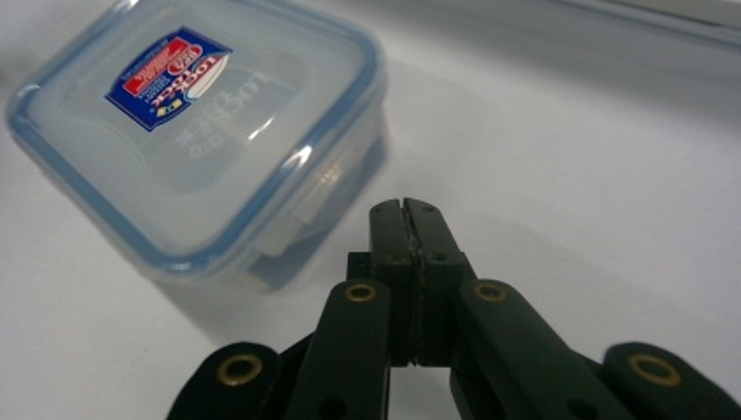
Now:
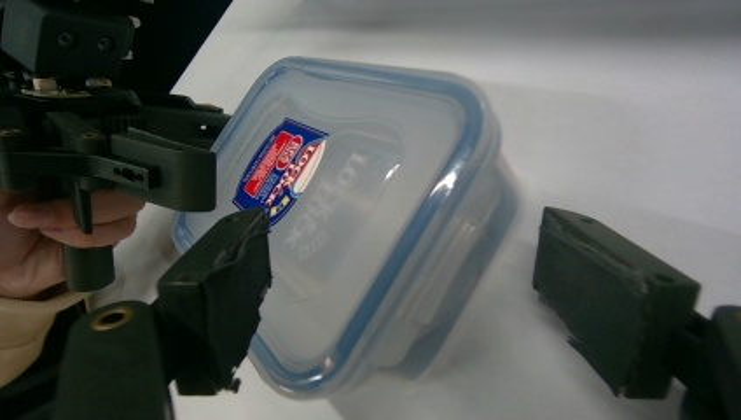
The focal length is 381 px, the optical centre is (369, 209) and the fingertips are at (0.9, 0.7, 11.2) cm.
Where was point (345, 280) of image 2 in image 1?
[237, 177]
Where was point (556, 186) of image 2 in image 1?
[416, 146]
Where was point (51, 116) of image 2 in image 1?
out of view
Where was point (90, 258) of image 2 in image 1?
out of view
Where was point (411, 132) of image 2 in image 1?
[314, 64]
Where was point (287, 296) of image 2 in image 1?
[171, 190]
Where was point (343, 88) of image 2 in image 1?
[251, 14]
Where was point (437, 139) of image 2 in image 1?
[336, 75]
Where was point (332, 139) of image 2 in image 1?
[236, 55]
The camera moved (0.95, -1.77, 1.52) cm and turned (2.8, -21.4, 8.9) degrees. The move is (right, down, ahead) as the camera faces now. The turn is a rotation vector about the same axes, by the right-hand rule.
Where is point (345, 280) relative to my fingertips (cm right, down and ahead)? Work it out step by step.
In image 1: (237, 177)
Lens distortion: small
With the camera's turn undone = (237, 177) rotated by (-2.8, 21.4, -8.9) degrees = (382, 206)
Disparity in y = 206 - 280 = -74 px
Pixels from centre = 206 - 209 = -3 px
Depth = (focal length * move down - pixels from centre * move ahead) / disparity = (381 * (-1.77) - (-3) * 1.52) / (-74) = (-674.37 - (-4.56)) / (-74) = -669.81 / (-74) = 9.1 cm
Right of the camera = (x - centre x) * depth / focal length = (345 - 369) * 9.1 / 381 = -0.6 cm
Down from the camera = (y - centre y) * depth / focal length = (280 - 209) * 9.1 / 381 = 1.7 cm
From the fingertips = (right, down, depth) - fingertips = (-0.6, 1.7, 9.1) - (0.9, 0.7, 11.2) = (-1.5, 1.0, -2.1) cm
Between the fingers? yes
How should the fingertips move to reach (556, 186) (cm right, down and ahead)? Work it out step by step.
In image 1: (416, 146)
Lens distortion: small
With the camera's turn undone = (416, 146) rotated by (-2.8, 21.4, -8.9) degrees = (563, 139)
Disparity in y = 139 - 186 = -47 px
Pixels from centre = 139 - 209 = -70 px
Depth = (focal length * move down - pixels from centre * move ahead) / disparity = (381 * (-1.77) - (-70) * 1.52) / (-47) = (-674.37 - (-106.4)) / (-47) = -567.97 / (-47) = 12.1 cm
Right of the camera = (x - centre x) * depth / focal length = (556 - 369) * 12.1 / 381 = 5.9 cm
Down from the camera = (y - centre y) * depth / focal length = (186 - 209) * 12.1 / 381 = -0.7 cm
From the fingertips = (right, down, depth) - fingertips = (5.9, -0.7, 12.1) - (0.9, 0.7, 11.2) = (5.0, -1.4, 0.9) cm
Between the fingers? no
